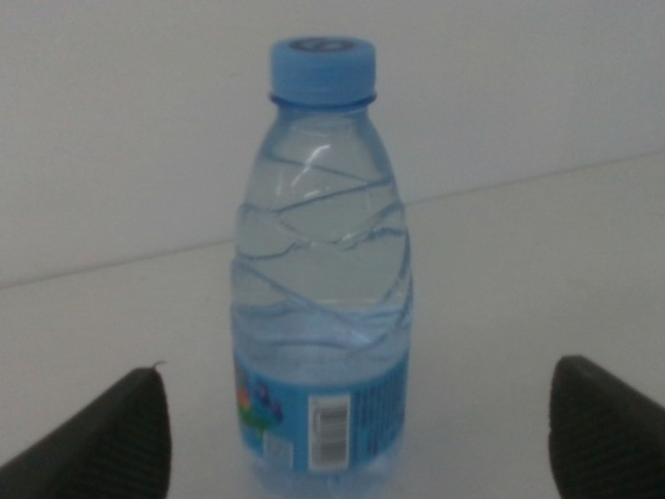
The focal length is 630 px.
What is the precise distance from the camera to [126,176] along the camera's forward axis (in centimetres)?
38.7

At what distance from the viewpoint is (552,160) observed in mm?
522

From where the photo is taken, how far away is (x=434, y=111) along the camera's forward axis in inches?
17.79

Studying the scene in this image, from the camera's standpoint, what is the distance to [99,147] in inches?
14.65

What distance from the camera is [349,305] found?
0.198m

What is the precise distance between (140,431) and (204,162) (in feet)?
1.027

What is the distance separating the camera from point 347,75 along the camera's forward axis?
17.0 cm

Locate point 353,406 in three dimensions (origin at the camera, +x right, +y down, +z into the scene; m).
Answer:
(0.007, 0.055, 0.218)

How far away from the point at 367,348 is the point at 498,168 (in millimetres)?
333

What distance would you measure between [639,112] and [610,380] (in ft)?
1.655

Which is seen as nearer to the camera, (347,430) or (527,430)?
(347,430)

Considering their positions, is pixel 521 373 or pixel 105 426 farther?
pixel 521 373

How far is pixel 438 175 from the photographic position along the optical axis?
1.581 ft

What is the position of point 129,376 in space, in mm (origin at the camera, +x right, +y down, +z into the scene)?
(-36, 23, 113)

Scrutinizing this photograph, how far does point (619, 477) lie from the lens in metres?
0.092

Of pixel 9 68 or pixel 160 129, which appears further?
pixel 160 129

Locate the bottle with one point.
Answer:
[324, 277]

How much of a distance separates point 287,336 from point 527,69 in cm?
34.7
